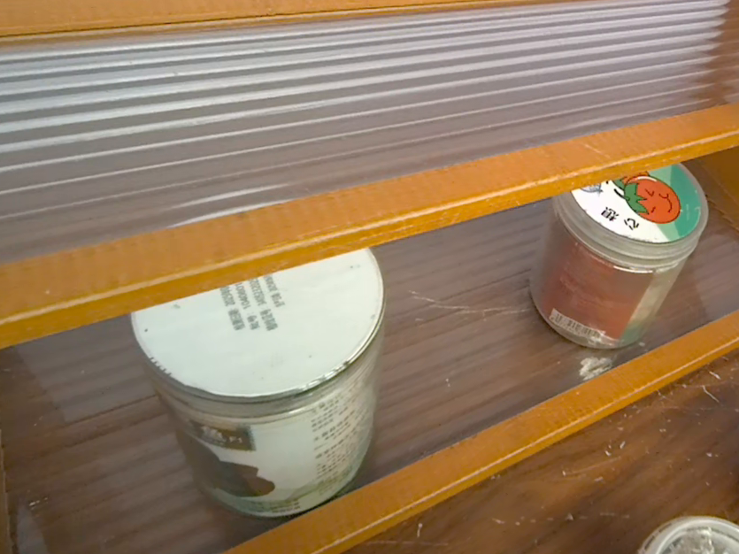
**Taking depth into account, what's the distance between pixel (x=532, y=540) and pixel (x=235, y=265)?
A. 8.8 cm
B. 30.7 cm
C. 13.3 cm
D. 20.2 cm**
D.

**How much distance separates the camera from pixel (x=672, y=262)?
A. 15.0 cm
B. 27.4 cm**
B.

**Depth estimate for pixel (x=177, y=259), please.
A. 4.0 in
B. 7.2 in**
B.

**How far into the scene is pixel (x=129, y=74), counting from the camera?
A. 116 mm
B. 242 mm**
B.

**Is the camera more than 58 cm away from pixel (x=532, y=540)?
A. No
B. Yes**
A.

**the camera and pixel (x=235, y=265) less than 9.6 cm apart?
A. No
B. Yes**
A.

